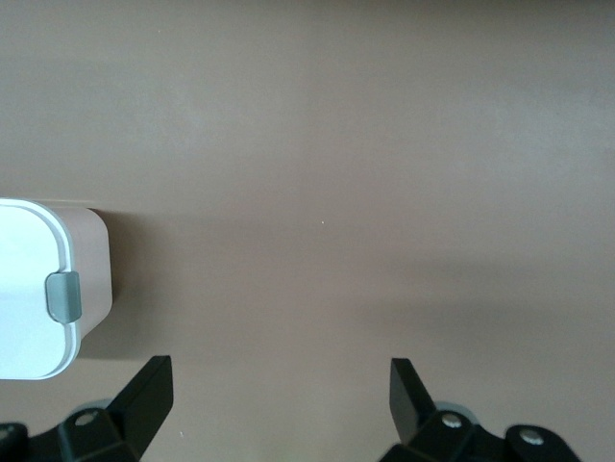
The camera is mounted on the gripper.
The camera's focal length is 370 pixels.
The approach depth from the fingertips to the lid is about two hundred ninety-one millimetres.
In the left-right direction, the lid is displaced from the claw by three hundred nineteen millimetres to the left.
